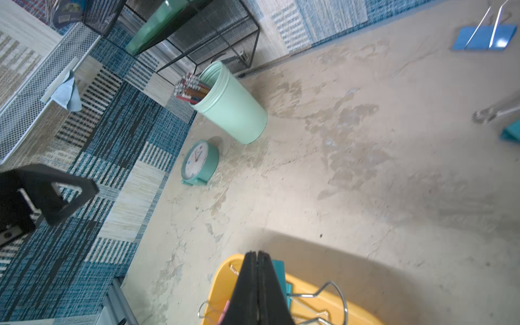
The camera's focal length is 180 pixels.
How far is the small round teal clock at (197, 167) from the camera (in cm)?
48.0
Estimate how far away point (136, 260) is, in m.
0.579
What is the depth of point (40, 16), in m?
0.479
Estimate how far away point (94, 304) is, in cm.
58.4
